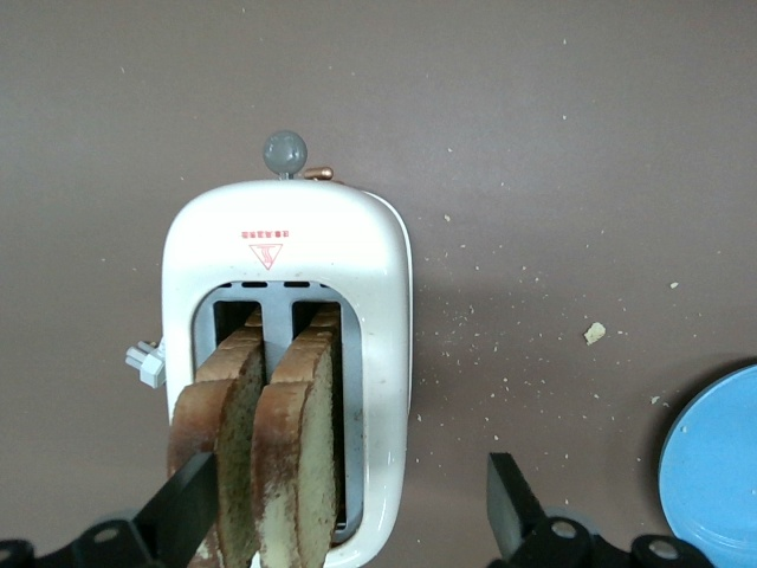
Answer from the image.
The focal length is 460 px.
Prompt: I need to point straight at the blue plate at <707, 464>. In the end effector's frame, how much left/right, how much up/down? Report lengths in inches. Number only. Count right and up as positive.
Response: [+11, -4]

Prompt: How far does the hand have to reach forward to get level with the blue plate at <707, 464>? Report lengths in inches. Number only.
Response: 9

